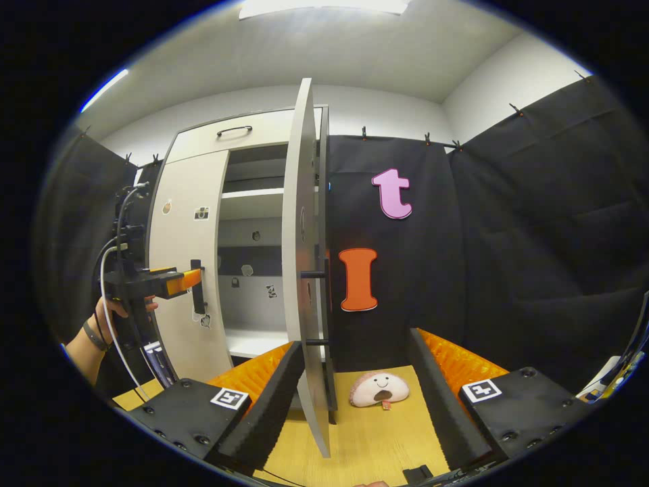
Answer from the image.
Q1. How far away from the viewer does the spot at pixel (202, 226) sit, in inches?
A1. about 8.0 in

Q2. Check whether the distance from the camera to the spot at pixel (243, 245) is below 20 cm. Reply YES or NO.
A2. NO

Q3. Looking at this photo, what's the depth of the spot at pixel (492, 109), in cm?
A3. about 54.6 cm

